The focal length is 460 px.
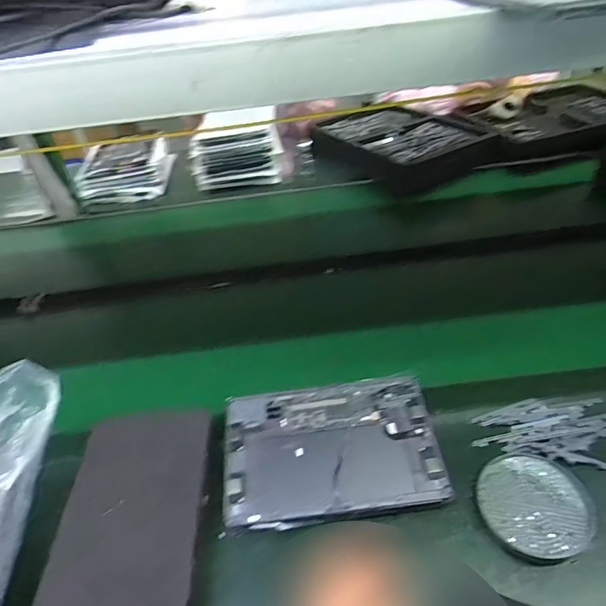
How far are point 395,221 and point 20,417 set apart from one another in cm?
95.1

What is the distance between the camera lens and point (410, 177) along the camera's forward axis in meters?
1.070

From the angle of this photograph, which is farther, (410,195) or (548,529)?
(410,195)

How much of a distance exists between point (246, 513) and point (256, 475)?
0.141ft

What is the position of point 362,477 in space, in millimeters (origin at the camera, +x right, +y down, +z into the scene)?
(70, 206, 544)

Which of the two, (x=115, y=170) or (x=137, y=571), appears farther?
(x=115, y=170)

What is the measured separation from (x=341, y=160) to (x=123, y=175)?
54.6 cm

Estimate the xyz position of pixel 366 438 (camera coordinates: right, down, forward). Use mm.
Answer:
(79, 168, 576)

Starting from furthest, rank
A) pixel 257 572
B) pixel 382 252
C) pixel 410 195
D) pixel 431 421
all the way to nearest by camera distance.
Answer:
pixel 382 252 → pixel 410 195 → pixel 431 421 → pixel 257 572

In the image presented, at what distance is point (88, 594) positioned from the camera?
46.2 centimetres

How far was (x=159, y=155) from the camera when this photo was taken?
1.206 metres

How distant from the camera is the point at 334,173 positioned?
1.247m

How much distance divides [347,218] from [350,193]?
0.082 m

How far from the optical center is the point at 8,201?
2.249m

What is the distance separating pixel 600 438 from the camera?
583 mm

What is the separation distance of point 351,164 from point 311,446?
0.799 metres

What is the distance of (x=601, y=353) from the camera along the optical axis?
874 millimetres

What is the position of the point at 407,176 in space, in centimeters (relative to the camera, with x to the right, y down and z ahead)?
(24.0, -29.2, 106.4)

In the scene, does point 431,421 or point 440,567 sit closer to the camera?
point 440,567

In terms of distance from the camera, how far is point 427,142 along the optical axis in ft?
3.493

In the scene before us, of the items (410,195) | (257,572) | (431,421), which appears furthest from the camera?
(410,195)

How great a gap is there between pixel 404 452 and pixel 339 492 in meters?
0.092

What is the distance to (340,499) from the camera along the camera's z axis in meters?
0.530
